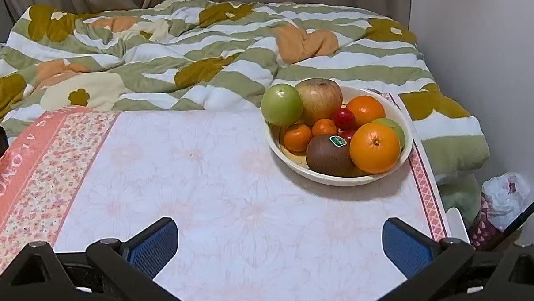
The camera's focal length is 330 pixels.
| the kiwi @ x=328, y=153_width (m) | 0.05 |
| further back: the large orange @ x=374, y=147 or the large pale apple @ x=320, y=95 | large pale apple |
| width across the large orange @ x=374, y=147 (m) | 0.06 |
